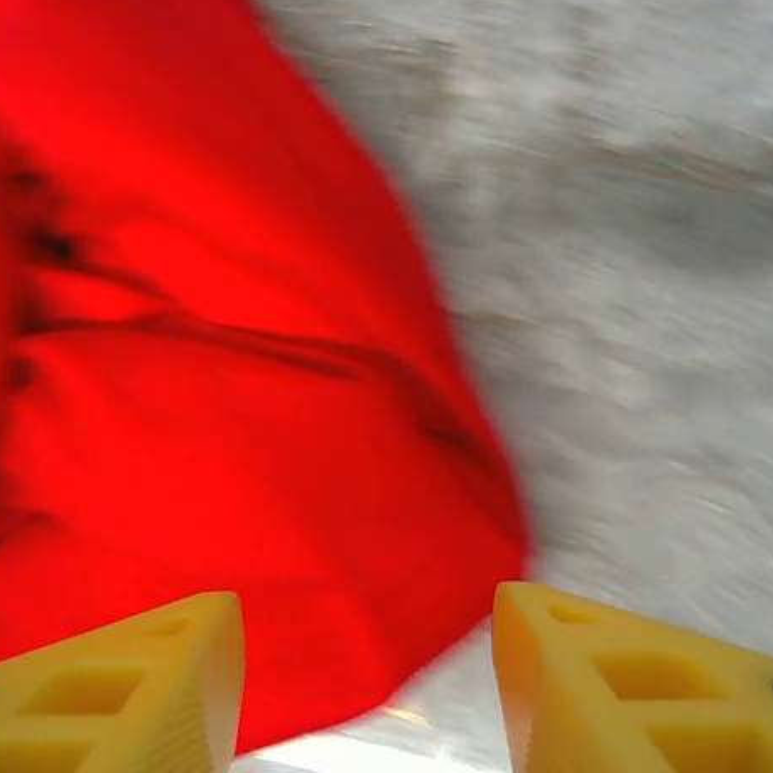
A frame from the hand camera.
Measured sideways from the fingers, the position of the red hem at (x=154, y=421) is 6.0 centimetres to the left.
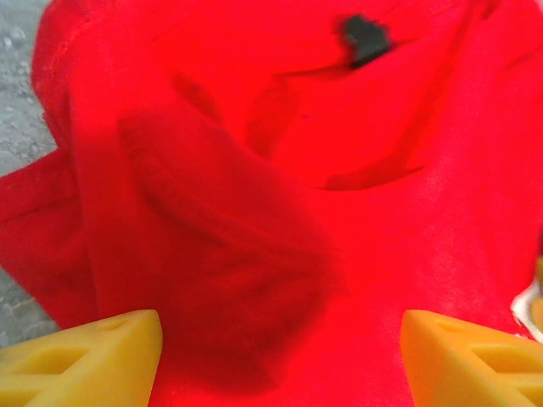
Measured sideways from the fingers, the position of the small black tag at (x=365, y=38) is 3.4 centimetres to the right.
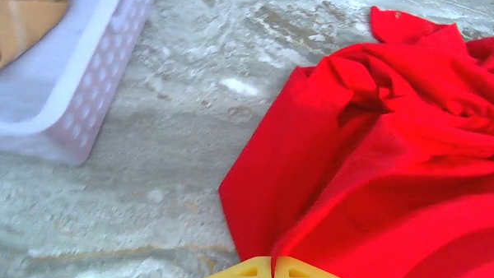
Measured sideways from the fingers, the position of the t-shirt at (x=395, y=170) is 8.3 centimetres to the right.
